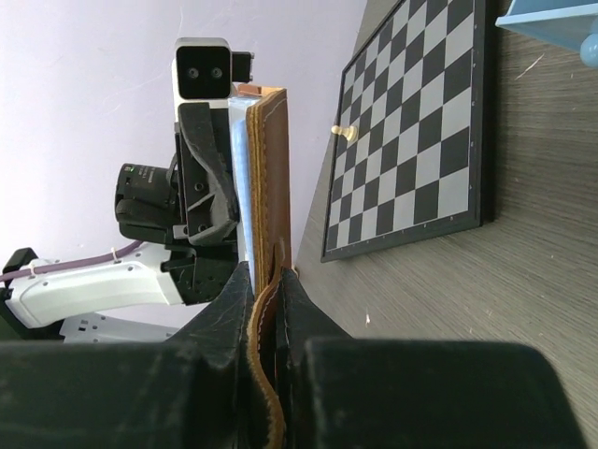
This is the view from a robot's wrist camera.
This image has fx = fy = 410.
What horizontal direction, left or right, takes the brown card holder near [269, 268] to the black-and-white chessboard near [406, 195] in this picture? Right
quick depth q: does the black-and-white chessboard near [406, 195] need to go farther from the cam or closer to the cam to get to the brown card holder near [269, 268]? Closer
The brown card holder near [269, 268] stays where it is. Does the black-and-white chessboard near [406, 195] need to move up or down in the image to get there? Down
